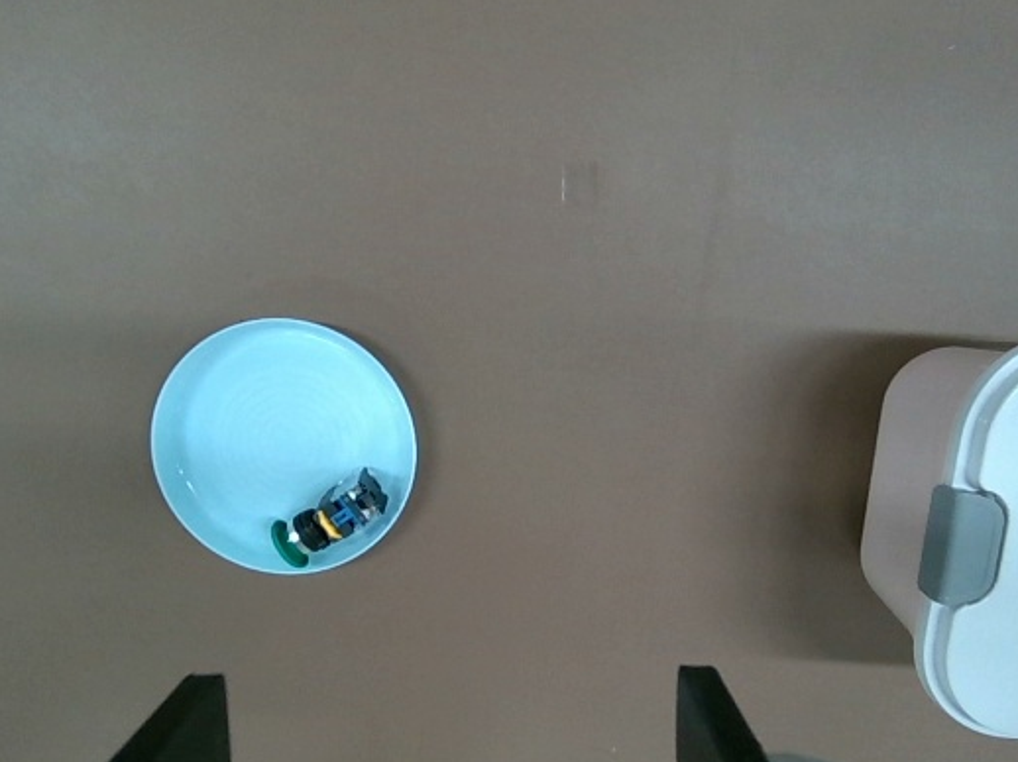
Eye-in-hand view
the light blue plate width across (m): 0.19
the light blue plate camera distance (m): 0.54
